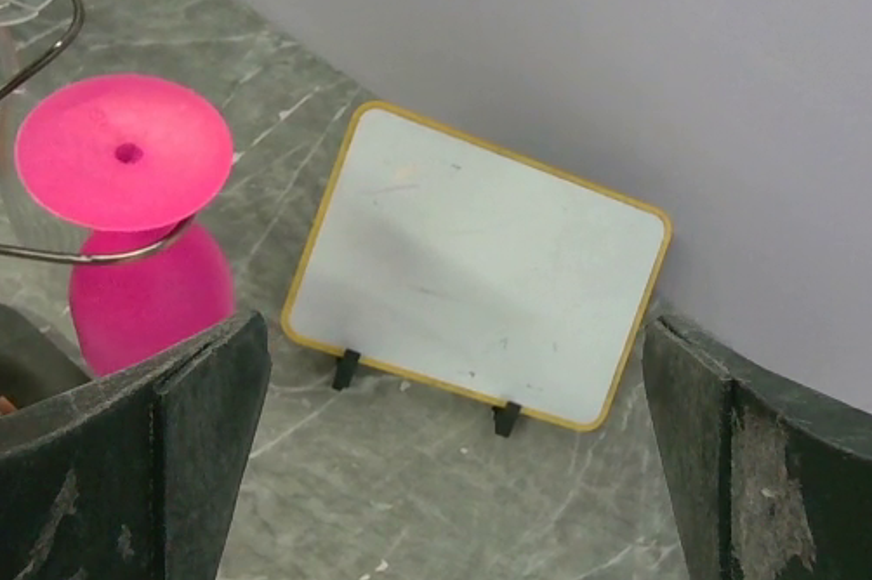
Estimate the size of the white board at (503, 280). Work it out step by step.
Actual size ≈ 29.6 cm
Endpoints: (319, 214), (636, 328)
Apparent size = √((636 − 319)² + (328 − 214)²) = 337 px
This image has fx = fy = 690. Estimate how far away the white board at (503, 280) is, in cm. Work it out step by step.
Depth = focal length × actual size ÷ apparent size = 690 × 29.6 ÷ 337 = 60.6 cm
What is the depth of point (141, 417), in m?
0.10
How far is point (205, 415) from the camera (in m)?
0.12
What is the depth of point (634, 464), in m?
0.64
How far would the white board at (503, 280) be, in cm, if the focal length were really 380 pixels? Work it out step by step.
Depth = focal length × actual size ÷ apparent size = 380 × 29.6 ÷ 337 = 33.4 cm
